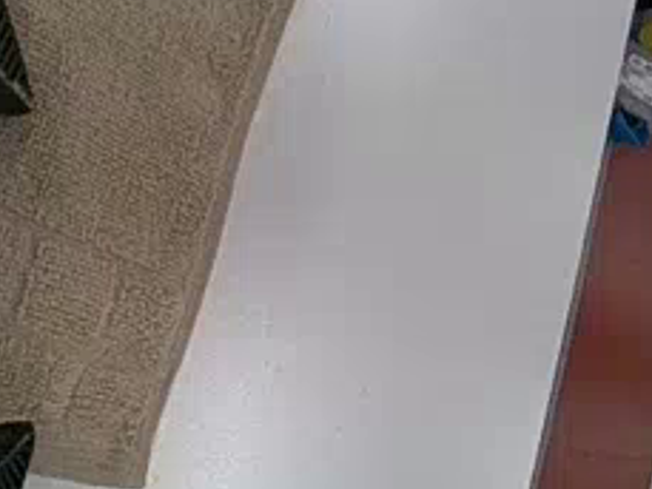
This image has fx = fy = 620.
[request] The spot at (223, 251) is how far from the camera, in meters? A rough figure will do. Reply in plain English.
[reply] The spot at (223, 251) is at a depth of 0.23 meters.
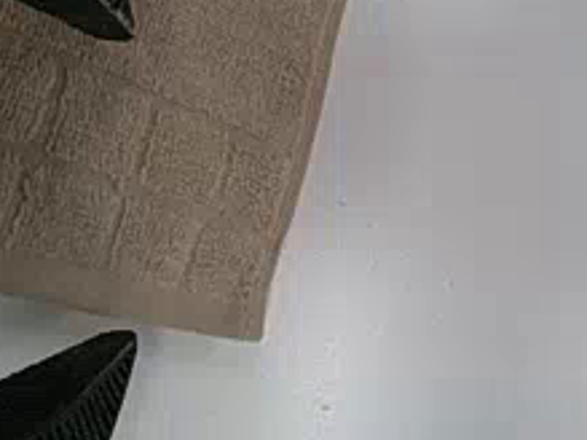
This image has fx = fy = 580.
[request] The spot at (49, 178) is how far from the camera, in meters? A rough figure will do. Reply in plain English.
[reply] The spot at (49, 178) is at a depth of 0.19 meters.
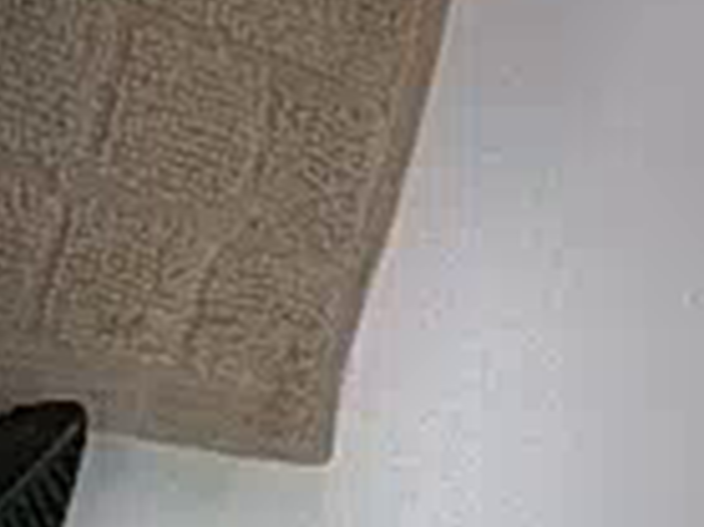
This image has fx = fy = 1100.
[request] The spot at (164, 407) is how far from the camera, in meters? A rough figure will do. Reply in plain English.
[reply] The spot at (164, 407) is at a depth of 0.22 meters.
